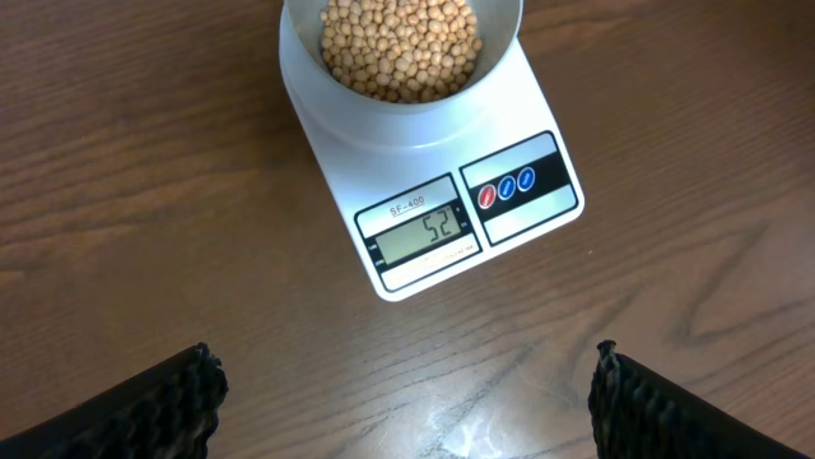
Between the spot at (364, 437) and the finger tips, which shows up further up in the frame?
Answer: the finger tips
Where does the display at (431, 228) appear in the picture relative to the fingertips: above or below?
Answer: above
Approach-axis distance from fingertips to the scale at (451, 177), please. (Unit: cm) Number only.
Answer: 18.1
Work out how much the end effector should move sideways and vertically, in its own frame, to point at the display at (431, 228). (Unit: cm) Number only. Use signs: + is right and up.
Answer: [1.3, -4.3]
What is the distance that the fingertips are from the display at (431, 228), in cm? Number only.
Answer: 17.2
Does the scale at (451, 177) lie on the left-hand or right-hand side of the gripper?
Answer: right
